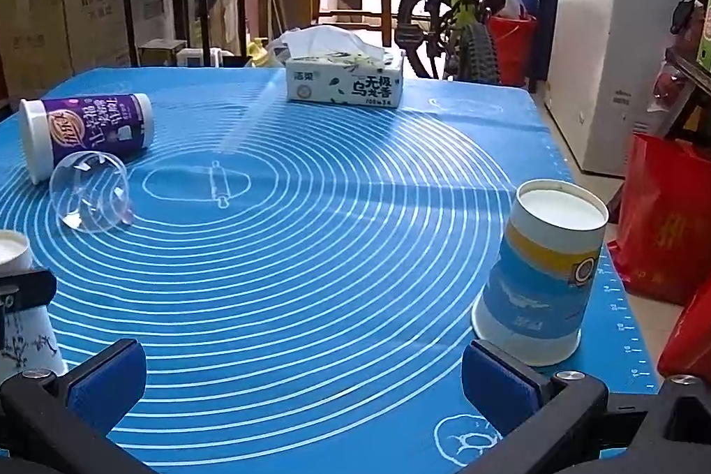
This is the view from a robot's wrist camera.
Let's figure out how wide the tissue box at (357, 80) is.
2.3 inches.
Along whichever side is longest, how long is the tissue box at (357, 80)?
5.3 inches.
Say the depth of the tissue box at (357, 80).
22.8 inches.
Tell me the distance between the camera and the purple paper cup.
18.2 inches.
